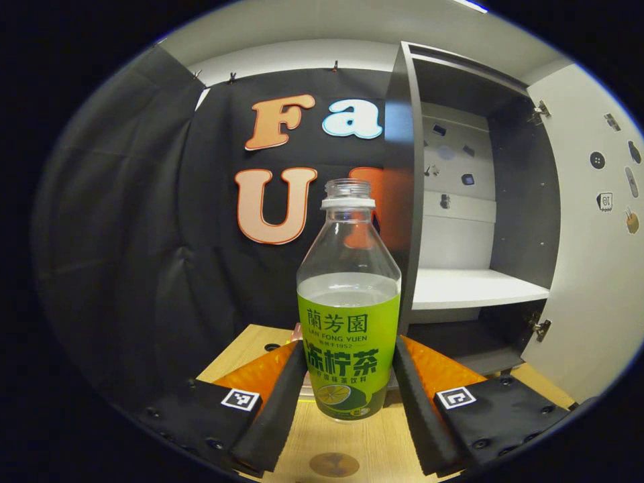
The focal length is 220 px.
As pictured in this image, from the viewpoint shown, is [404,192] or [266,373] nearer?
[266,373]

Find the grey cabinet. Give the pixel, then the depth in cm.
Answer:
(490, 202), 51.1 cm

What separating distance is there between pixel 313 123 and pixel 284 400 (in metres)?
0.92

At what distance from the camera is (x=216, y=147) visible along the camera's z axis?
796 millimetres

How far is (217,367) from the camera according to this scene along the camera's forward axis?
47.1 centimetres

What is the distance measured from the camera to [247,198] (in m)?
0.79

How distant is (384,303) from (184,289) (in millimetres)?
910

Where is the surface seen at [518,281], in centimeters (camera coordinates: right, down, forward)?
(47.8, 11.2, 35.2)

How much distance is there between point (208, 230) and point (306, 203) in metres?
0.45

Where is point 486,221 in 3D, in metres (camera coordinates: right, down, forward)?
(0.504, -0.075, 0.517)

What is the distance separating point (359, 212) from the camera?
4.46 inches

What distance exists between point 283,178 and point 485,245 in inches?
29.22

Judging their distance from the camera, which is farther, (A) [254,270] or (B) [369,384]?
(A) [254,270]

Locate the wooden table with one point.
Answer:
(357, 446)

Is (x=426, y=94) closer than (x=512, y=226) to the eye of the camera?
No

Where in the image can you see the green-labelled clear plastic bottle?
(350, 315)

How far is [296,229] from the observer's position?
764mm

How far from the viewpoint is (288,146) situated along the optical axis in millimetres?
757

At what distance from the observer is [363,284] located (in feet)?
0.34

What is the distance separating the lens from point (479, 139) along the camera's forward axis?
20.05 inches
